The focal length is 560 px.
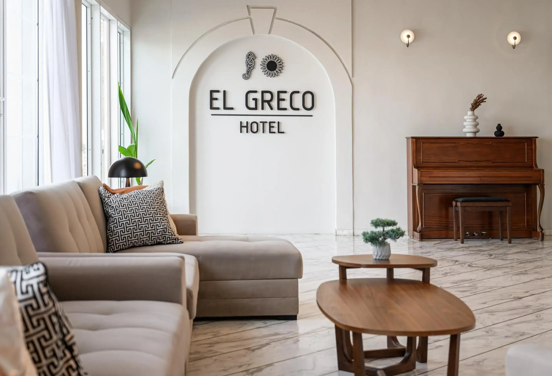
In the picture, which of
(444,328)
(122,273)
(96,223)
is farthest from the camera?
(96,223)

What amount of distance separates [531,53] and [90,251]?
605cm

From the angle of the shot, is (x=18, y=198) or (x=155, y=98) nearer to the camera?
(x=18, y=198)

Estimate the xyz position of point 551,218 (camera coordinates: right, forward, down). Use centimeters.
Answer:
(342, 693, 38)

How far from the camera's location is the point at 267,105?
22.4 feet

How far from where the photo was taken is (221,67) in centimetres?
681

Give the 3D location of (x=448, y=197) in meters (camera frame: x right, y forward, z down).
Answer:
(2.02, 6.54, 0.11)

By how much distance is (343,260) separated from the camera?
2.76 m

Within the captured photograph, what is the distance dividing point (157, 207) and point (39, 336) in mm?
2461

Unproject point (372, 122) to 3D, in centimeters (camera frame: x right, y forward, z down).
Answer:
(118, 684, -80)

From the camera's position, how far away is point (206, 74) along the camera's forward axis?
6810 millimetres

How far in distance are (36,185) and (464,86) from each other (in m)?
5.07

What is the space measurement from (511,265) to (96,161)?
159 inches

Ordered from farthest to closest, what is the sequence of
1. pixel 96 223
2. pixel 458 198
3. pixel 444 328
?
pixel 458 198
pixel 96 223
pixel 444 328

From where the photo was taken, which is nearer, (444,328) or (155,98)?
(444,328)

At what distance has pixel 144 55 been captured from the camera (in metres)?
6.69

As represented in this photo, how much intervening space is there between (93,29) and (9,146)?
2171 millimetres

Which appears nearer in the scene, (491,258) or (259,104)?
(491,258)

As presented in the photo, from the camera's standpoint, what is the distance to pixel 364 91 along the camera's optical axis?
22.4 feet

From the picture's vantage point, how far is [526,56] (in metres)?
6.87

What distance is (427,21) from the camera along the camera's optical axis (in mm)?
6815

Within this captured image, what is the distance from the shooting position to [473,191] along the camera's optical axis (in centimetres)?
659

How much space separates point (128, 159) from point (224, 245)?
1392mm
